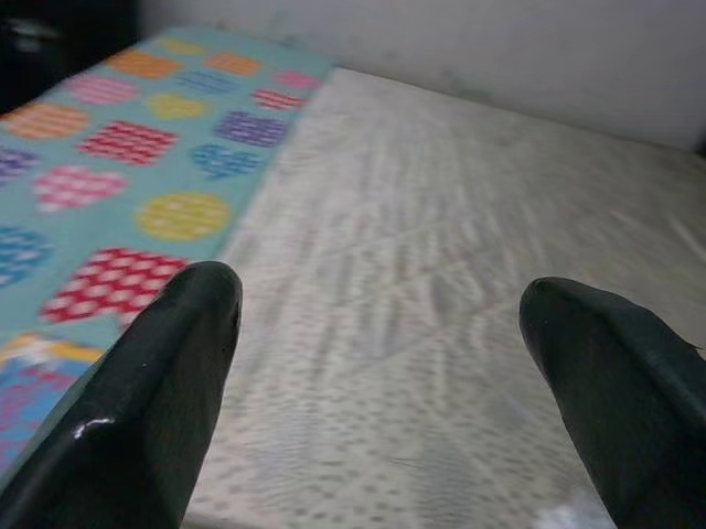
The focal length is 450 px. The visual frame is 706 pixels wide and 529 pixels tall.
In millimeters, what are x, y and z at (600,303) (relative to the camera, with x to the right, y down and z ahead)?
(43, 7, 80)

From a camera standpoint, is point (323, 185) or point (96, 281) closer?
point (96, 281)

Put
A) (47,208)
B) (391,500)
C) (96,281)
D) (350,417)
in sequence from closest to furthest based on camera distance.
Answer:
(391,500)
(350,417)
(96,281)
(47,208)

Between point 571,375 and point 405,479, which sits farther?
point 405,479

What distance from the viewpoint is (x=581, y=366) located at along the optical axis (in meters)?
0.080

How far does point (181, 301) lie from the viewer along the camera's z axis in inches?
3.09

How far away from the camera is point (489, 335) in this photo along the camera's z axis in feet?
1.998

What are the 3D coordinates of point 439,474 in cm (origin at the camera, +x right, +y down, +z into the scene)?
(8.0, 20.5, 44.4)

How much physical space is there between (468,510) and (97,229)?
1.873ft

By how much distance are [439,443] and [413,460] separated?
0.121 ft

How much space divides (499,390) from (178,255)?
44.8cm

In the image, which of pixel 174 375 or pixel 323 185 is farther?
pixel 323 185

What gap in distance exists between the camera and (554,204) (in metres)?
0.960

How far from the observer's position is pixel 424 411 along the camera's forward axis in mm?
495

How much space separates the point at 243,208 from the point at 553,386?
676 millimetres

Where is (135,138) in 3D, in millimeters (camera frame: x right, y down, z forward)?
(-404, -232, 810)

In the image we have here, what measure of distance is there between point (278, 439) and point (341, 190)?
19.30 inches

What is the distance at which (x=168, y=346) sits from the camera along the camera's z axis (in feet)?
0.220

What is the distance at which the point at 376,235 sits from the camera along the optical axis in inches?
28.90

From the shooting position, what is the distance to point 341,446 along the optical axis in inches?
17.57

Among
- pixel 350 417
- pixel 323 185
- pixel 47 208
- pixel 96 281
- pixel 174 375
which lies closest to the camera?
pixel 174 375

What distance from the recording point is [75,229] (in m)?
0.606

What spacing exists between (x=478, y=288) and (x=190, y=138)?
596 millimetres
